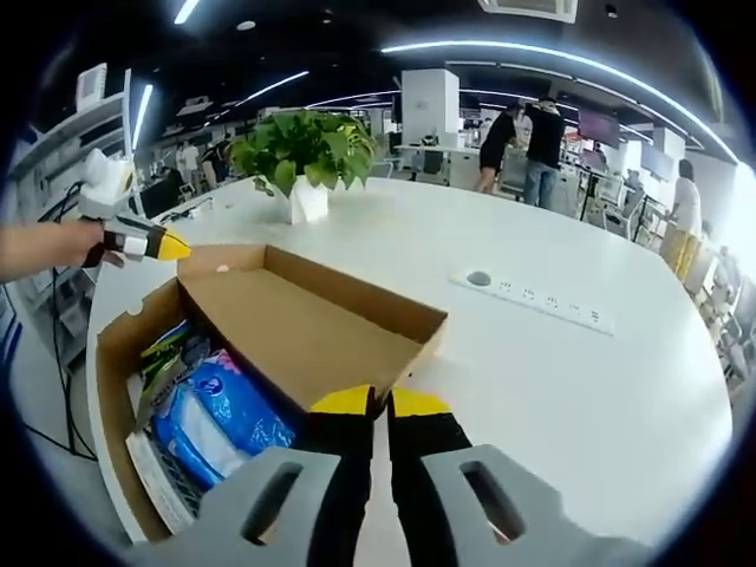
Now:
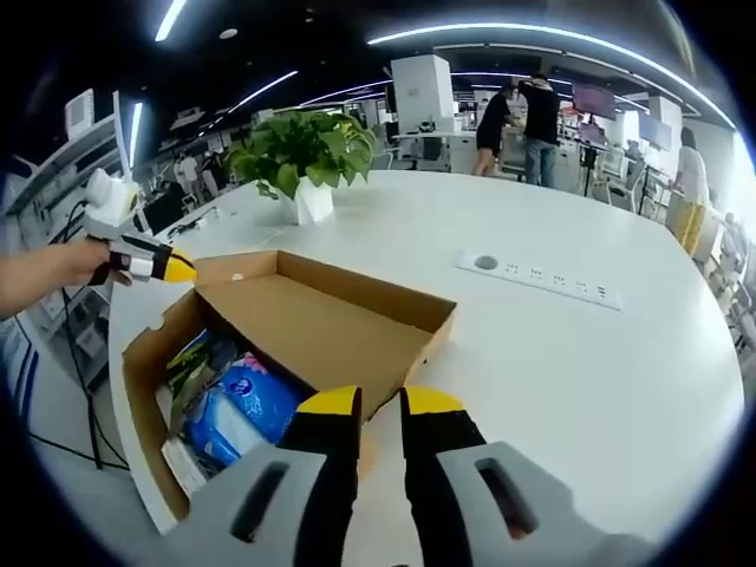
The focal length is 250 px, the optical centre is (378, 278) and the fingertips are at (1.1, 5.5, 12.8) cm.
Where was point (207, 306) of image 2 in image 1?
[187, 297]
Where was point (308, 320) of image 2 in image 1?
[290, 321]
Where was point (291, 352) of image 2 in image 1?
[269, 352]
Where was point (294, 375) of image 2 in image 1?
[268, 379]
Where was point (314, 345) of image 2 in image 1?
[293, 348]
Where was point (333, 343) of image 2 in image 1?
[313, 347]
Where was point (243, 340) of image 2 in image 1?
[219, 336]
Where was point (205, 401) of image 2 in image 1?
[174, 396]
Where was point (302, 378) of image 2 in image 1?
[276, 383]
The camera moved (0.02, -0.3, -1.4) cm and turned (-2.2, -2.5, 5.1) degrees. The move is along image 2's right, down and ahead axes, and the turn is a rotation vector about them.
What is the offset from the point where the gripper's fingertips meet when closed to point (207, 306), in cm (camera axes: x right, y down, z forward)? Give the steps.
Same point in image 1: (187, 297)
Lens distortion: too large to triangulate
Depth by eye: about 25.6 cm
Right of the camera: about -21.4 cm
Down from the camera: about 3.5 cm
Offset = (right, down, depth) - fingertips = (-21.4, 3.5, 25.6) - (1.1, 5.5, 12.8) = (-22.5, -2.0, 12.8) cm
If I closed now, would that point be between the fingertips? no
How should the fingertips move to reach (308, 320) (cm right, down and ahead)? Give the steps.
Same point in image 1: (290, 321)
Lens distortion: small
Corrected for the turn = (290, 321) rotated by (2.2, 2.5, -5.1) degrees = (306, 318)
Disparity in x = 306 - 308 = -2 px, too small to triangulate
Depth by eye: about 25.8 cm
Right of the camera: about -7.5 cm
Down from the camera: about 4.5 cm
Offset = (right, down, depth) - fingertips = (-7.5, 4.5, 25.8) - (1.1, 5.5, 12.8) = (-8.6, -1.0, 13.0) cm
If I closed now, would that point be between the fingertips? no
